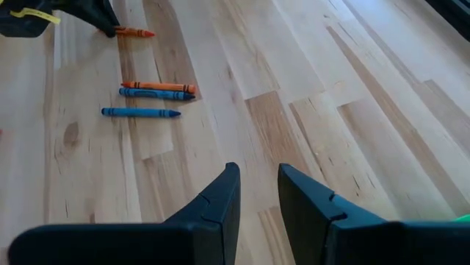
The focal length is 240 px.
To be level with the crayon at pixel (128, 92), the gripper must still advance 18 cm.
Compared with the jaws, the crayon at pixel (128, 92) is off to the left.
